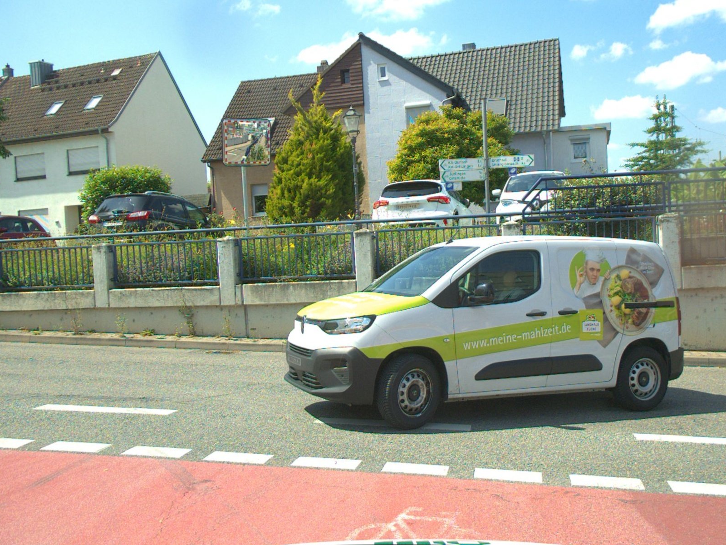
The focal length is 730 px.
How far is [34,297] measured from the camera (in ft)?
47.3

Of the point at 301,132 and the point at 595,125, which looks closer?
the point at 301,132

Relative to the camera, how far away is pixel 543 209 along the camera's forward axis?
484 inches

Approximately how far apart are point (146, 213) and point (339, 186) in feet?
42.6

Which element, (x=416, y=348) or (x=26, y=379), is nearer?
(x=416, y=348)

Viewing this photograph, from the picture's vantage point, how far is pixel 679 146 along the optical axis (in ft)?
170

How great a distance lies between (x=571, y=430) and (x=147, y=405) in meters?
4.37

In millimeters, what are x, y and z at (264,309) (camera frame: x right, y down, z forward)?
(-1772, 647, 13330)

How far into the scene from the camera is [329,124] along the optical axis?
29776 millimetres

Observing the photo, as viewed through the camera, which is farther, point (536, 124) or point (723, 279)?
point (536, 124)

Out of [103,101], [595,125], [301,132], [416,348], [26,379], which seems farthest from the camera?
[103,101]

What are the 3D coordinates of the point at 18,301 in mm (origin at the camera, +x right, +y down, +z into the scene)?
(-6660, 538, 14470)

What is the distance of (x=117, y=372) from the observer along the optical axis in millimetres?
10269

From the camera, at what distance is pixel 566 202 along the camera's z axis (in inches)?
513

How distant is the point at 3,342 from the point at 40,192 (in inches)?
1184

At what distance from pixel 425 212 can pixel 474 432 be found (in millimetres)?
8836

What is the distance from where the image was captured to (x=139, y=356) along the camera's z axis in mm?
12080

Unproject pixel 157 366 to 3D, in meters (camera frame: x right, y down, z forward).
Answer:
(-3.02, 1.31, 10.90)

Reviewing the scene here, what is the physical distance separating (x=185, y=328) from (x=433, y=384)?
25.6 feet

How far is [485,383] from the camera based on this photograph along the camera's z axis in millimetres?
7108

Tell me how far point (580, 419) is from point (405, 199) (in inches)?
336

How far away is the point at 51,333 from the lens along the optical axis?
14.3m

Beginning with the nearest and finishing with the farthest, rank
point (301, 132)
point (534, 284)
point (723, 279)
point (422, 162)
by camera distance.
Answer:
point (534, 284) < point (723, 279) < point (422, 162) < point (301, 132)
